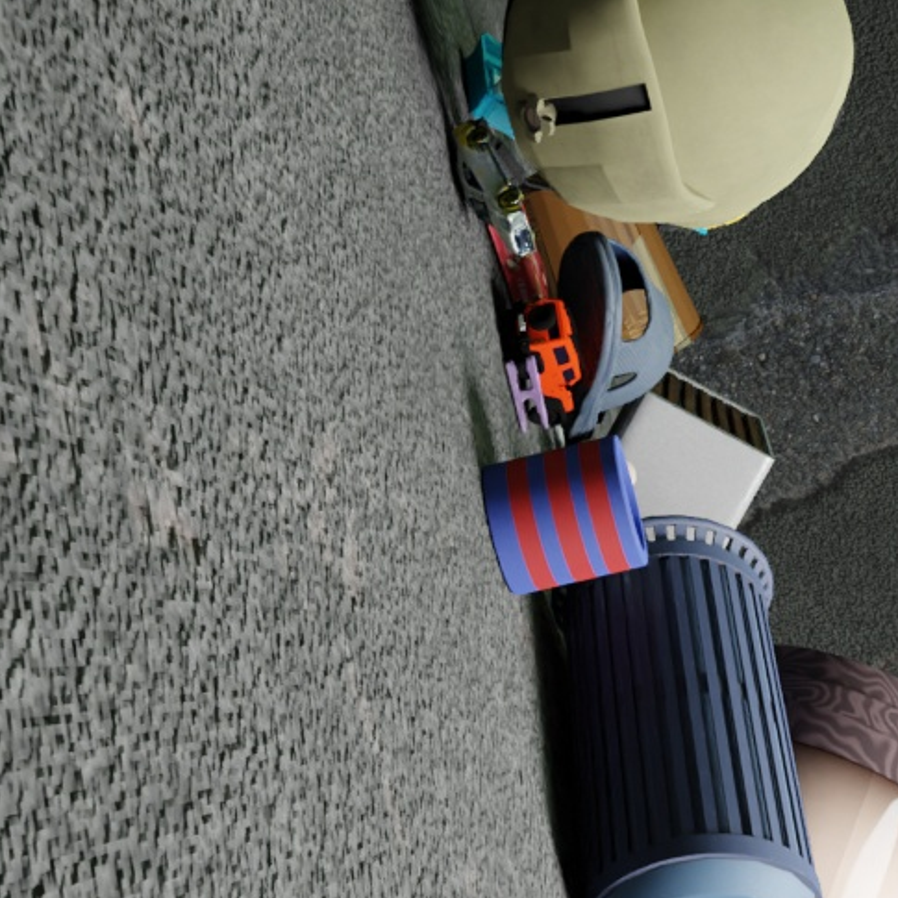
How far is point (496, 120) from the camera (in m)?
1.287
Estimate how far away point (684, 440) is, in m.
1.361
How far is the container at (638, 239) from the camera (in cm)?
145.2
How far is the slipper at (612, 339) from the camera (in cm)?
127.9
